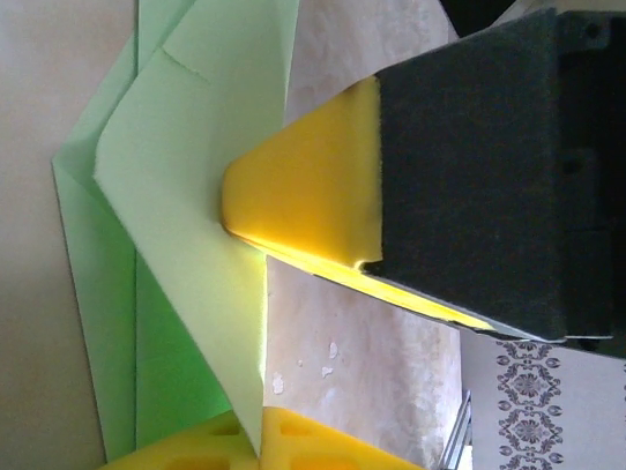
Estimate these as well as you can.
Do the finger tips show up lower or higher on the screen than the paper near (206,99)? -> lower
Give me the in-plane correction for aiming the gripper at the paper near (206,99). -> left: 1.3 centimetres; up: 6.0 centimetres
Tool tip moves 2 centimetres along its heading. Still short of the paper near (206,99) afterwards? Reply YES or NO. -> YES
